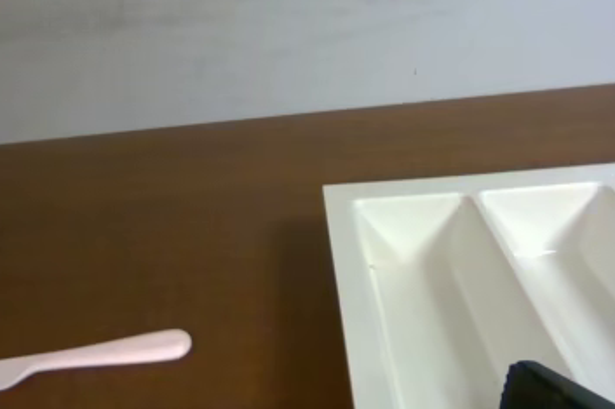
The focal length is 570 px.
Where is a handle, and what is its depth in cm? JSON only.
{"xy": [159, 347], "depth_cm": 33.1}
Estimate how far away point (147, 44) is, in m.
0.570
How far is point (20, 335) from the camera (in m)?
0.357
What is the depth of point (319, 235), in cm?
41.1
